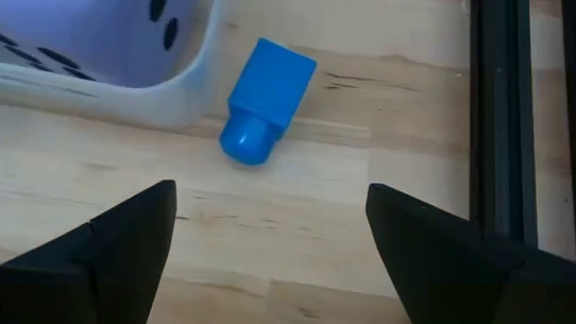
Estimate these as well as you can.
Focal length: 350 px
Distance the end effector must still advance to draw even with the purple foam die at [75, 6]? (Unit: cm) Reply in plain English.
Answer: 3.4 centimeters in the pointing direction.
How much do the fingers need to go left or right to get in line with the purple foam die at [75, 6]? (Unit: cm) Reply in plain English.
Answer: Roughly 6.9 centimeters left for the purple foam die at [75, 6].
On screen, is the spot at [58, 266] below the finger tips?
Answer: Yes.
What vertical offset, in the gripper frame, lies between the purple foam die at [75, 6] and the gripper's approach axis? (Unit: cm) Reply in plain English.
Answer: Jog 5.6 centimeters up.
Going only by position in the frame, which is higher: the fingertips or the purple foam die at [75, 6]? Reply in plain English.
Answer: The purple foam die at [75, 6] is higher in the frame.
